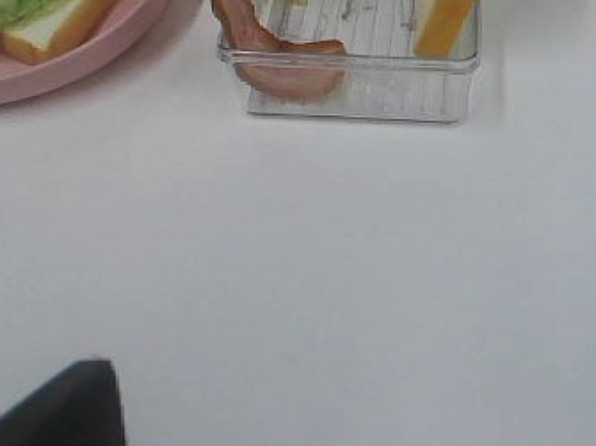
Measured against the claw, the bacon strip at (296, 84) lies left.
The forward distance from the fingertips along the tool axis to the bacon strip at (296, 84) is 35 centimetres.
